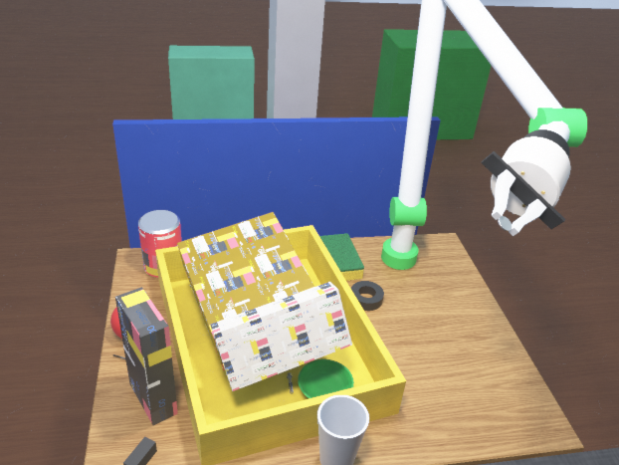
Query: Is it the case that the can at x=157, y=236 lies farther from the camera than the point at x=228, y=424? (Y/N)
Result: Y.
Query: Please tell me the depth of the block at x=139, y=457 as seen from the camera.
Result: 79.9 centimeters.
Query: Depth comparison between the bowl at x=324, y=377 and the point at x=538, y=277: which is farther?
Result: The point at x=538, y=277.
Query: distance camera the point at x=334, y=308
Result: 86.0 centimeters.
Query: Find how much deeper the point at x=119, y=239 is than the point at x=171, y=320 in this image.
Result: 131.1 centimeters.
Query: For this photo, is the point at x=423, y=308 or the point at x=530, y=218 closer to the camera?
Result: The point at x=530, y=218.
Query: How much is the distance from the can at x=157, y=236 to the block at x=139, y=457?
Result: 39.4 centimeters.
